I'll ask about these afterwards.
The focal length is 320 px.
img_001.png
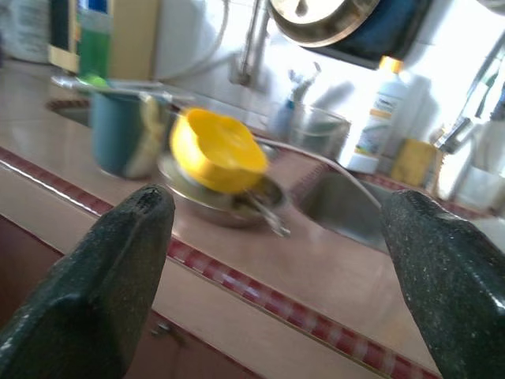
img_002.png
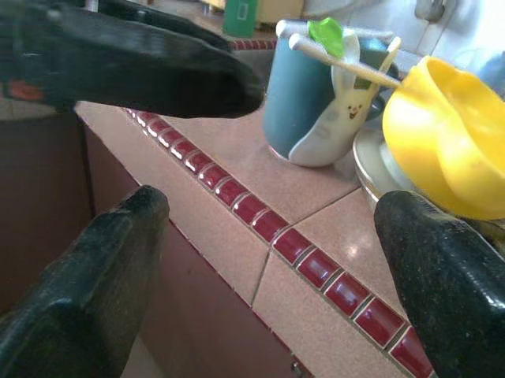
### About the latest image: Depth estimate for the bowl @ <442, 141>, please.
154 mm

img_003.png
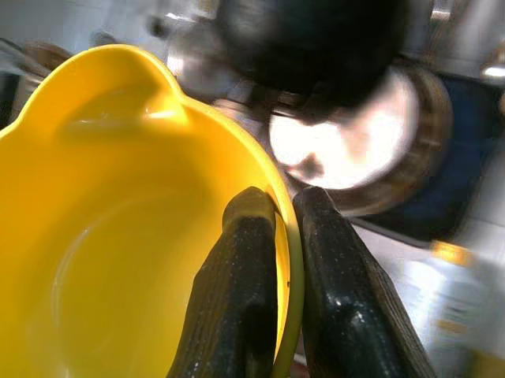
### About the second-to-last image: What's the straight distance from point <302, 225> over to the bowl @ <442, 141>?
88 mm

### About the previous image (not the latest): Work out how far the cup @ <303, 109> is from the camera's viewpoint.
217 mm

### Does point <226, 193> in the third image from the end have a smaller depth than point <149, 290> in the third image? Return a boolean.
False

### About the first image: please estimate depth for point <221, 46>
793 mm

